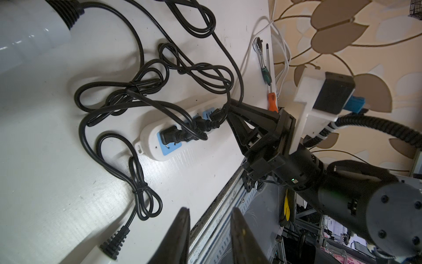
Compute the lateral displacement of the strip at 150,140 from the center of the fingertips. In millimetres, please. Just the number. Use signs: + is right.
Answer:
-77
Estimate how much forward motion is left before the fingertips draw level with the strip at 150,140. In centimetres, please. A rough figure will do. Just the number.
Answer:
10
